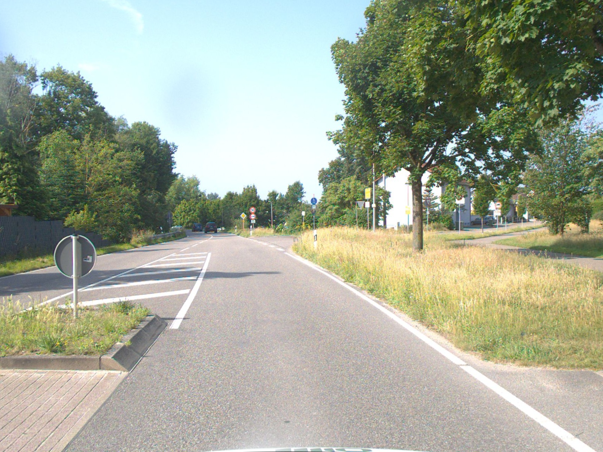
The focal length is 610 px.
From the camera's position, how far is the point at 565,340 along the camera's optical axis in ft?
22.9

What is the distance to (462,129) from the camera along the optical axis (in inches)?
905

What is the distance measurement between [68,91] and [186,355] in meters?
59.9

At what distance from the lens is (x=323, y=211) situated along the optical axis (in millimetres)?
63924

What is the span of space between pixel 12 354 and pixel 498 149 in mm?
19356

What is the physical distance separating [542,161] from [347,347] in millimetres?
32986

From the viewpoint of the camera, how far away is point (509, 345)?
6.80 meters

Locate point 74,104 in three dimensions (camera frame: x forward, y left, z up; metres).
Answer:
(60.01, 22.52, 11.53)

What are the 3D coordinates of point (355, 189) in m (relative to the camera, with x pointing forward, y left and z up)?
(62.60, -5.52, 3.58)

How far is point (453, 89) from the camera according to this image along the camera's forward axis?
32.9ft

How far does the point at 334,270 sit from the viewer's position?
17199 millimetres

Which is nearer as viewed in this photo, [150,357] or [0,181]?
[150,357]

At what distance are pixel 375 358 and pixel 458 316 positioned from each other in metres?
2.25

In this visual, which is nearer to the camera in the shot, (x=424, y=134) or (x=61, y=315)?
(x=61, y=315)

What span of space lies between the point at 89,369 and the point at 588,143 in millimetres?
29790

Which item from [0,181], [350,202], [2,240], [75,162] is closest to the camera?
[2,240]

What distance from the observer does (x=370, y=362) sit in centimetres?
632

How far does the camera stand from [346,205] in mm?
62181

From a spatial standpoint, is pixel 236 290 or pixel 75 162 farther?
pixel 75 162

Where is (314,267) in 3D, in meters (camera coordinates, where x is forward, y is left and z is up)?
(18.09, -0.39, -1.17)

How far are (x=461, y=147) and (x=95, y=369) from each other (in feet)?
55.8

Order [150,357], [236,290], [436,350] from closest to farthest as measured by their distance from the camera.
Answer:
[150,357] → [436,350] → [236,290]

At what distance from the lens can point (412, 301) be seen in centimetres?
1005
